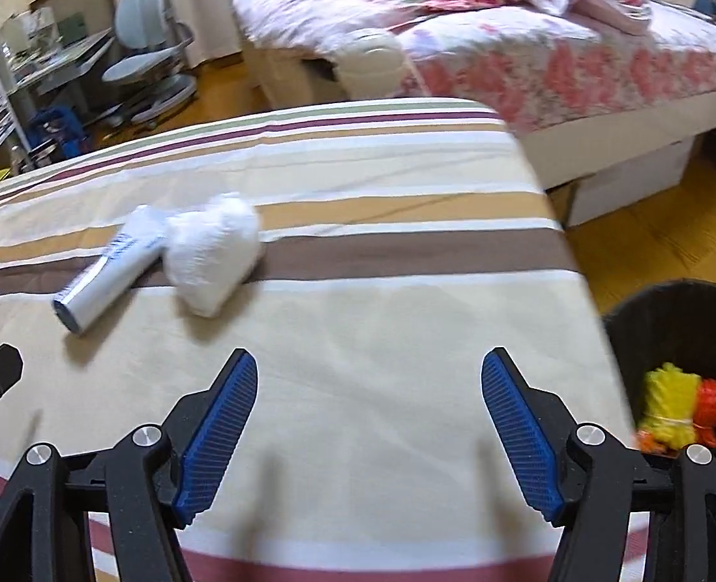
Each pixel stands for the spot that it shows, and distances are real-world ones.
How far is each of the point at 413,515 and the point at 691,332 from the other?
0.941 feet

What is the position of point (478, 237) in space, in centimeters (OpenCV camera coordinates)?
(6.0, -2.6, 19.3)

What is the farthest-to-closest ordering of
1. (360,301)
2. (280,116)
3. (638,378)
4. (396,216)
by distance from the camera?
(280,116) > (638,378) > (396,216) > (360,301)

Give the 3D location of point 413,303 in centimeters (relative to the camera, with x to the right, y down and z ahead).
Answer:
(2.4, 0.5, 17.2)

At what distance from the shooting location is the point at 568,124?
68.1 centimetres

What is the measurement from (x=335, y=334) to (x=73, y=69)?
2.127m

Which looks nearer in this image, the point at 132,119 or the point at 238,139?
the point at 238,139

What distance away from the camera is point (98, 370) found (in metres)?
0.164

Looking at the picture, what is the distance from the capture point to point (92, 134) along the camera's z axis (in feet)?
6.387

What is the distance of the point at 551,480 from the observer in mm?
67

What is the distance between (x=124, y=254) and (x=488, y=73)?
0.577 meters

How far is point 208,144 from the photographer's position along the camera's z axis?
0.294 m

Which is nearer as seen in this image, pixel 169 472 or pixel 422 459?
pixel 169 472

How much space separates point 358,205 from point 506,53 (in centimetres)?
50.0

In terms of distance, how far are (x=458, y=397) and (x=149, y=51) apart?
2.590 m

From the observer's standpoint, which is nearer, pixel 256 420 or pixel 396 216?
pixel 256 420

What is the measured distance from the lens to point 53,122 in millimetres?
1421

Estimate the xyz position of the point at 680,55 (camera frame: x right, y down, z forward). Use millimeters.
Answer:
(814, -571, 629)

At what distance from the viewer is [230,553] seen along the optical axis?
0.111 meters

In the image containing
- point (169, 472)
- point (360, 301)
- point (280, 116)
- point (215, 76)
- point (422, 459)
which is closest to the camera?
point (169, 472)

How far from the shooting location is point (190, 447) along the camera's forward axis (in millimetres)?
74

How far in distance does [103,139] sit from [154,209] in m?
2.283

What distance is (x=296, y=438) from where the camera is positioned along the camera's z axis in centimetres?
13.9
